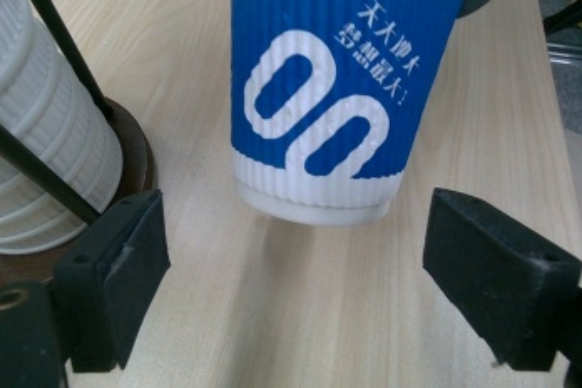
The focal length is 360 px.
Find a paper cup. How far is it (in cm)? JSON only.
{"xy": [338, 47], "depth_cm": 8.6}
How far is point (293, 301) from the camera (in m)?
0.16
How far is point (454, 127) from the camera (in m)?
0.20
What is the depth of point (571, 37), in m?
1.11
